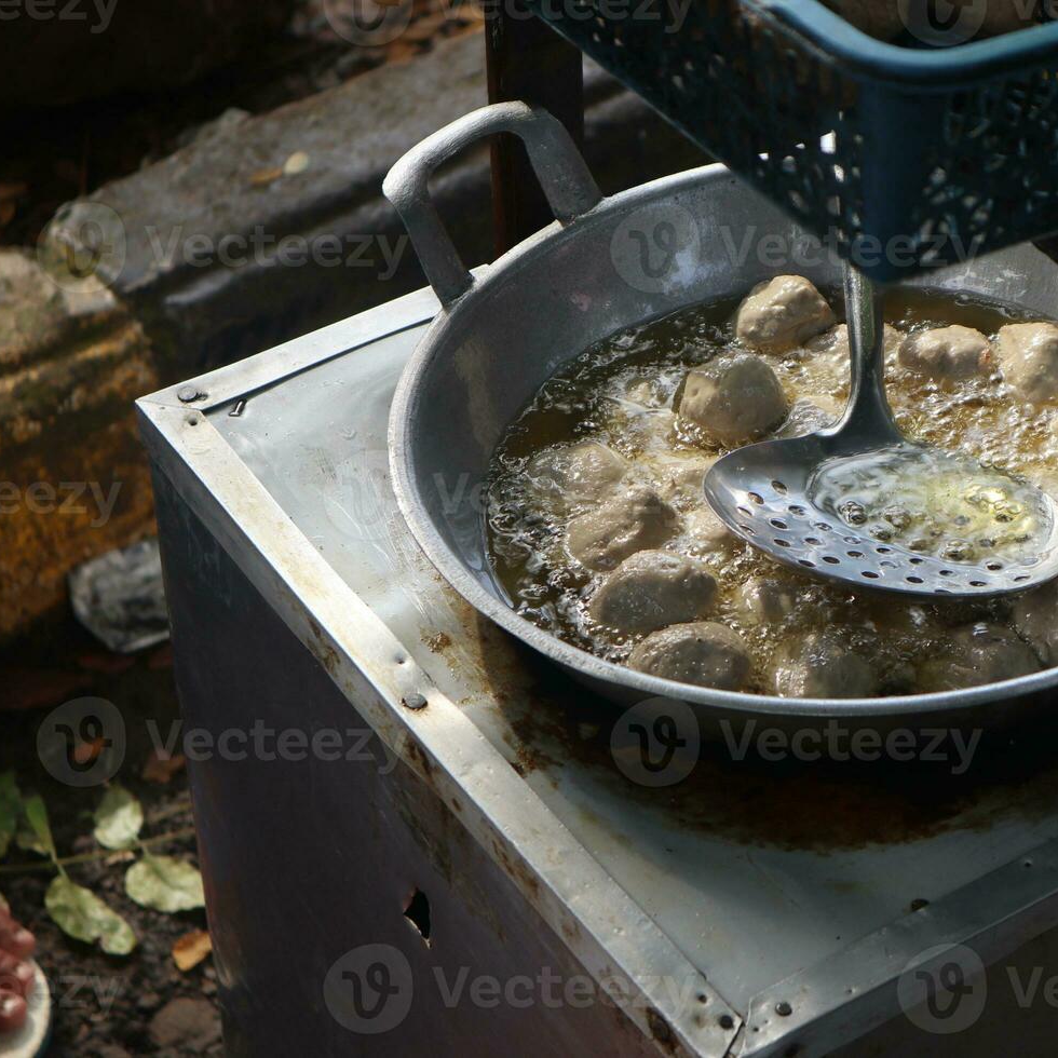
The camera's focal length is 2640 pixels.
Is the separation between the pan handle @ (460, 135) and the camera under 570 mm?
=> No
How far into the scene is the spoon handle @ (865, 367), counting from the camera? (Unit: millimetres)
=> 1160 mm
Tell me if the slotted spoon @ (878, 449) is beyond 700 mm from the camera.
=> Yes
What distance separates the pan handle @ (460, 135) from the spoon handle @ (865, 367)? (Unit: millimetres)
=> 203 mm
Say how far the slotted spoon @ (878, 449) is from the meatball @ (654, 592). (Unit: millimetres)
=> 135 mm
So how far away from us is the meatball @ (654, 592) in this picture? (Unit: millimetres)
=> 1088 mm
